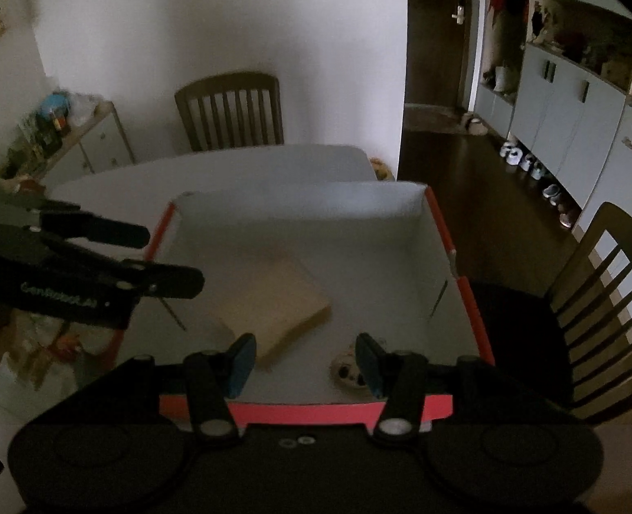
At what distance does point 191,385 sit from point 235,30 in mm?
1237

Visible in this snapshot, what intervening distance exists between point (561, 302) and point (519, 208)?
123.7 centimetres

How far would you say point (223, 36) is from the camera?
0.898 m

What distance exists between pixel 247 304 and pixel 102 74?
1.355 meters

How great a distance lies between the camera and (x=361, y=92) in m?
1.106

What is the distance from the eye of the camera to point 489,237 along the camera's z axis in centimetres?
144.1

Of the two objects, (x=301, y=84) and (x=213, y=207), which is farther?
(x=301, y=84)

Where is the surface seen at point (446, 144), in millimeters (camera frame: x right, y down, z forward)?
(1019, -883, 2107)

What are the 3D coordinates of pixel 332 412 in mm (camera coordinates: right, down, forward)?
(10, 93, 166)

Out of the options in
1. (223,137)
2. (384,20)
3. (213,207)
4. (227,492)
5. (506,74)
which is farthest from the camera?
(506,74)

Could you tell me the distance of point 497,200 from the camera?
1639 mm

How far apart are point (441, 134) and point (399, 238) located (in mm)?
2319

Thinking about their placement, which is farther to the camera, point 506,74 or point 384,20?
point 506,74

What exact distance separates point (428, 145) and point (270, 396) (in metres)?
2.255

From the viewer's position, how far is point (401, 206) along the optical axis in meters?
0.308

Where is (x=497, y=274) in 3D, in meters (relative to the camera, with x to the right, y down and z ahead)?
(0.877, 0.076, 1.280)

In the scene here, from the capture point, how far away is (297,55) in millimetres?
985

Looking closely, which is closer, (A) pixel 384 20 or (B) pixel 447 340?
(B) pixel 447 340

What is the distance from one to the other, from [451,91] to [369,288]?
298.4 centimetres

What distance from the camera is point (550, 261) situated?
1.295 meters

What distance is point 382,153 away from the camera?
4.348 feet

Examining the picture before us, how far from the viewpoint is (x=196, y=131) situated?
1164 mm

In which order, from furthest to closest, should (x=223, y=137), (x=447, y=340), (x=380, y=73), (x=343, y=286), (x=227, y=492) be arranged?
1. (x=223, y=137)
2. (x=380, y=73)
3. (x=343, y=286)
4. (x=447, y=340)
5. (x=227, y=492)
